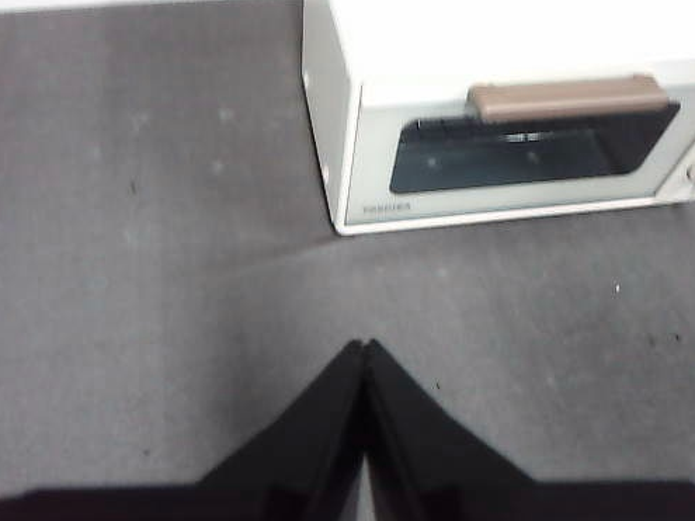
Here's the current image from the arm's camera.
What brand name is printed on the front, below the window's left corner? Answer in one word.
Toshiba
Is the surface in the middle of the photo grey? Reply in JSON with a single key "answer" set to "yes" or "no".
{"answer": "yes"}
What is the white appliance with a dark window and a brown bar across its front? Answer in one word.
Oven
How far is the surface at [306, 516] from where the picture was taken? Report lengths in millimeters. Digits only.
74
Is distance camera to the oven seen at [542, 63] smaller than 200 mm? (Y/N)
N
